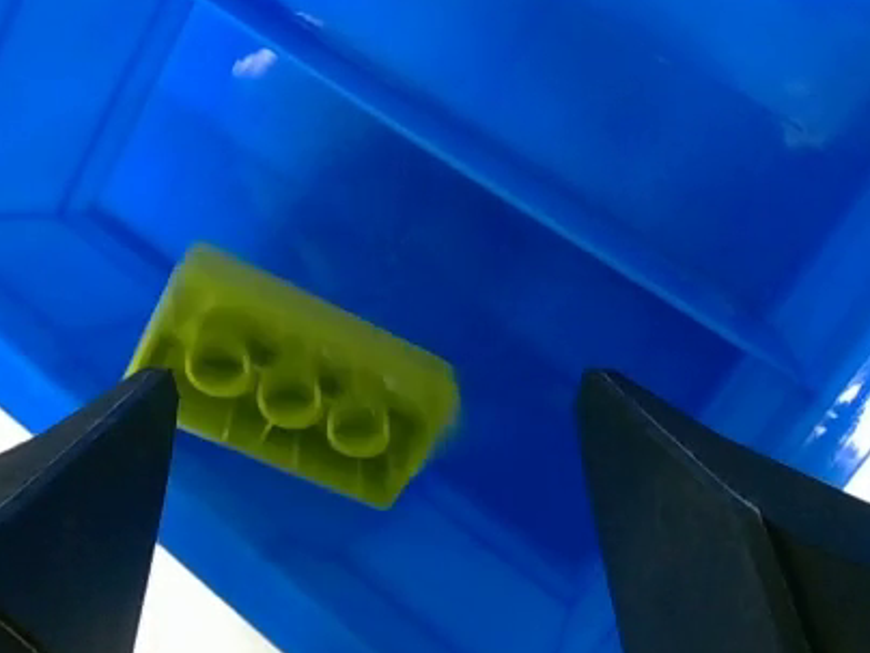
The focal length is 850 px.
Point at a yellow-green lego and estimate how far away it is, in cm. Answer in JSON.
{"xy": [296, 382], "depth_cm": 14.6}
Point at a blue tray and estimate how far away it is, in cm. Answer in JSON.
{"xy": [629, 52], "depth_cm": 20.9}
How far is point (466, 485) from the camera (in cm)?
23.0
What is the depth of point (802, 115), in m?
0.197
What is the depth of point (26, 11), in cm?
19.8
